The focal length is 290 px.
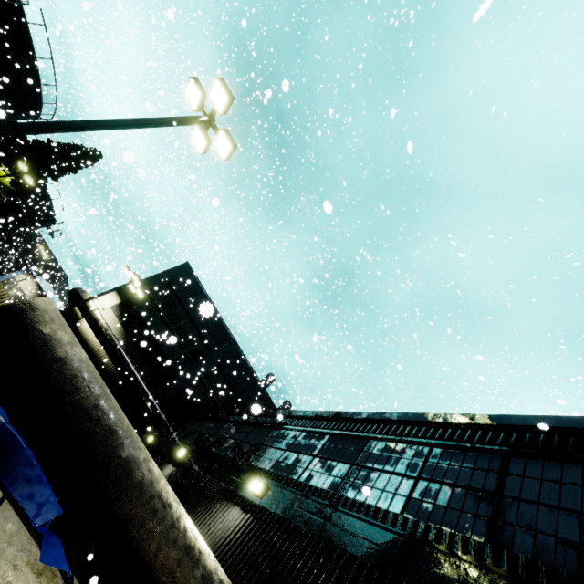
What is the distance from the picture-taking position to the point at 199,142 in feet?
32.2

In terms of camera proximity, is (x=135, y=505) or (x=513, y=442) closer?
(x=135, y=505)

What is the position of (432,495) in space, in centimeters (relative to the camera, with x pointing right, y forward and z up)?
(211, 436, -305)

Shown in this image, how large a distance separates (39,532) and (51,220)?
4640 cm

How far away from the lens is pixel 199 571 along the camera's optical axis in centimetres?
415

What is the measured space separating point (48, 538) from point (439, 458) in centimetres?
777

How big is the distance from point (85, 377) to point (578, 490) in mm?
6433

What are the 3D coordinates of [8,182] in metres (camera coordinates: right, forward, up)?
(-27.91, 28.77, 10.83)

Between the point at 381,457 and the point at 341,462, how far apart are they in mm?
939

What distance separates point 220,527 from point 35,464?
4148 millimetres

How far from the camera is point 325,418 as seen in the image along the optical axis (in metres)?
7.78

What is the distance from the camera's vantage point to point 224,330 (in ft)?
85.3

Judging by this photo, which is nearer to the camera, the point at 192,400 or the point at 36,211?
the point at 192,400

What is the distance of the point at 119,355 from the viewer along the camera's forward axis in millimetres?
19625

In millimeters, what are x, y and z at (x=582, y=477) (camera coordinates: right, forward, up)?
(3522, 3539, -2251)

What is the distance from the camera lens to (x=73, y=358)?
4117 millimetres

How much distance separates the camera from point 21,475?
5.96 m

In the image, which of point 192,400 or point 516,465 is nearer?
point 516,465

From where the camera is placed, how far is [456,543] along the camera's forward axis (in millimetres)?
3490

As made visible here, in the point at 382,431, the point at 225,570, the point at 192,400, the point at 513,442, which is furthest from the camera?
the point at 192,400

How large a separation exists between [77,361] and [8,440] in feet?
12.6

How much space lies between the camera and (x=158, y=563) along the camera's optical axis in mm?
3875

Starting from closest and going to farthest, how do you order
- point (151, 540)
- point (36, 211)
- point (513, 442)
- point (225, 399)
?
point (151, 540) → point (513, 442) → point (225, 399) → point (36, 211)
